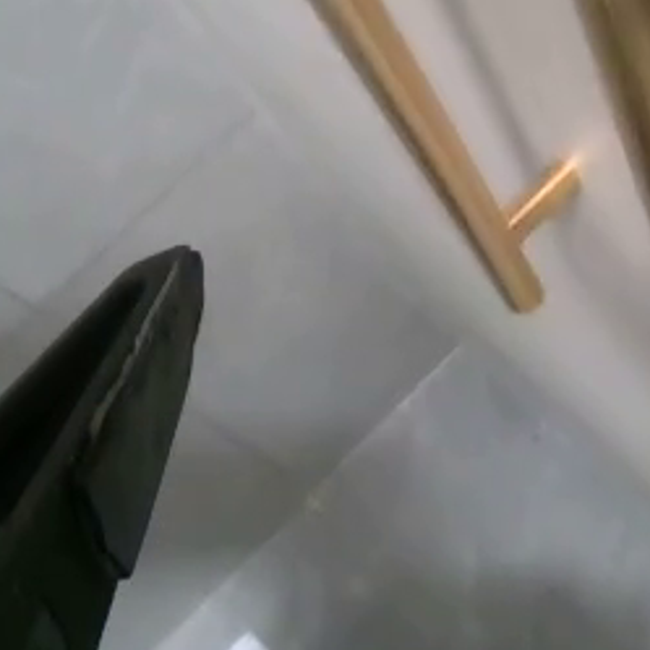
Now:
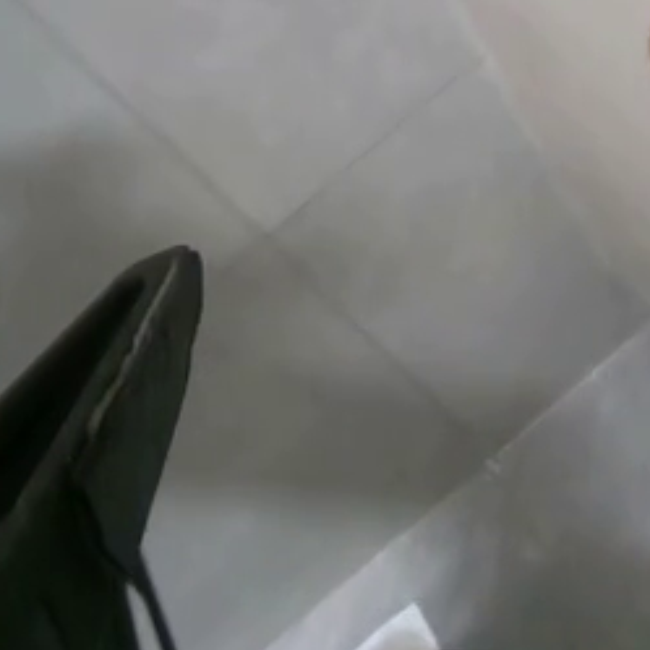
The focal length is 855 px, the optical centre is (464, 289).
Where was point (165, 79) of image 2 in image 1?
out of view
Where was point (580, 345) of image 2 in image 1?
[391, 377]
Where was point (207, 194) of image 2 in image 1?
out of view
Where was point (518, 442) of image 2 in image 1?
[337, 476]
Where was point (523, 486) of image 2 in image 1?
[346, 520]
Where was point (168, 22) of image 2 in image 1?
out of view
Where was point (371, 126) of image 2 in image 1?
[144, 186]
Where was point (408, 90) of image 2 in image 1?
[180, 147]
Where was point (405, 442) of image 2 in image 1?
[218, 492]
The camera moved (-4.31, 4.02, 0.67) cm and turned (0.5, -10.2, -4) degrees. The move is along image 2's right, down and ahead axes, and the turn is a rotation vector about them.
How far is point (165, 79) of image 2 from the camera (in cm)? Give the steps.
Same point in image 1: out of view, so can't triangulate
Estimated depth ≈ 55.3 cm
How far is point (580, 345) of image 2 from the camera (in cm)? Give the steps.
Same point in image 1: (391, 377)
Lens distortion: small
Without the rotation = (391, 377) rotated by (-0.5, 10.2, 4) degrees = (537, 385)
Parallax in x = 537 - 580 = -43 px
Pixels from centre = 537 - 464 = 73 px
Depth = (focal length * move right - pixels from centre * move ahead) / parallax = (855 * (-4.31) - 73 * 0.67) / (-43) = (-3685.05 - 48.91) / (-43) = -3733.96 / (-43) = 86.8 cm
